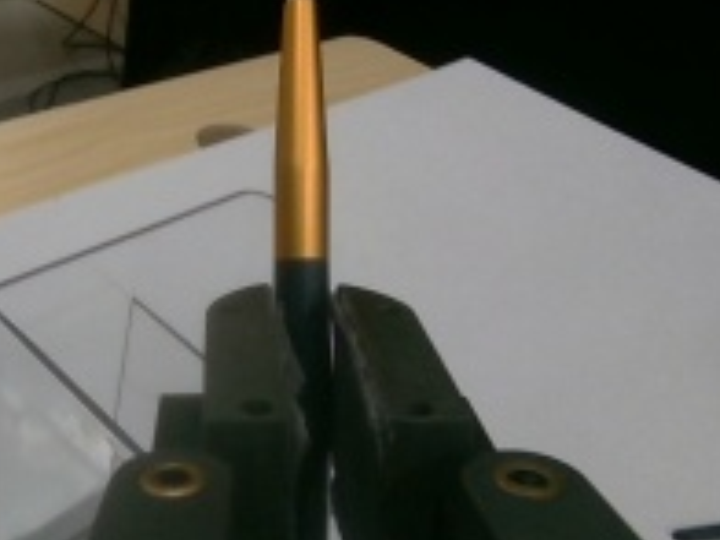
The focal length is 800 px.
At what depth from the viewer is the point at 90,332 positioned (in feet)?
0.58

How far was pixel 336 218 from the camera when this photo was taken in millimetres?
417

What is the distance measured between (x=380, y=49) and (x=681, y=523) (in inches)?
18.80

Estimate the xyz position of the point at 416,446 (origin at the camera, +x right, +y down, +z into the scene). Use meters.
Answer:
(0.005, 0.016, 0.076)

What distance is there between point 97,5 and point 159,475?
208.9 cm

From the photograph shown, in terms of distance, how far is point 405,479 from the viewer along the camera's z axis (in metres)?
0.08

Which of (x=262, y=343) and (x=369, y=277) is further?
(x=369, y=277)

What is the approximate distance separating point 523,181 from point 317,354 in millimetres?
434

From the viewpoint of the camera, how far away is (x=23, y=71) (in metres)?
1.85

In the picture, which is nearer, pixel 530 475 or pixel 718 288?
pixel 530 475

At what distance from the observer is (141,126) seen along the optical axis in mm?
472

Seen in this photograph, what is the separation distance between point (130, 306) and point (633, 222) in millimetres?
384

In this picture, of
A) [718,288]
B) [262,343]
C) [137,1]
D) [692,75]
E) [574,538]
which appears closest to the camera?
[574,538]

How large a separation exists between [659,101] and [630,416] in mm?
994

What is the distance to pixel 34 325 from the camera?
0.546 feet

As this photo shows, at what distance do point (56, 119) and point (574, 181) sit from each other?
1.054ft

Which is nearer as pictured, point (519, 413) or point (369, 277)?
point (519, 413)

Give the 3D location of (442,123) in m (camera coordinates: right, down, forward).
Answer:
(0.052, -0.097, 0.549)

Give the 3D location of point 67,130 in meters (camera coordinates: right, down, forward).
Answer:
(-0.169, -0.081, 0.445)

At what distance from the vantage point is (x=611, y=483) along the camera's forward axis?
1.049 feet

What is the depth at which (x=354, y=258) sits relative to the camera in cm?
39.1

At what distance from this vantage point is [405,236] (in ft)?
1.38

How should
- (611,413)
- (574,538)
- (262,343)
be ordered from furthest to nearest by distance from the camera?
(611,413), (262,343), (574,538)
